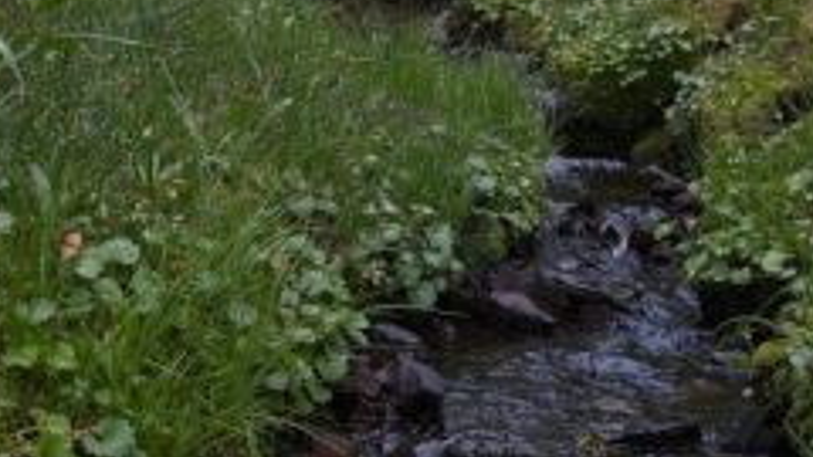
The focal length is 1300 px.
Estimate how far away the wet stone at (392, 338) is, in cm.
438.3
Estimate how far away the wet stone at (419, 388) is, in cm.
397.3
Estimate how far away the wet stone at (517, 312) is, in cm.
469.5
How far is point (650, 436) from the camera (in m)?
3.838
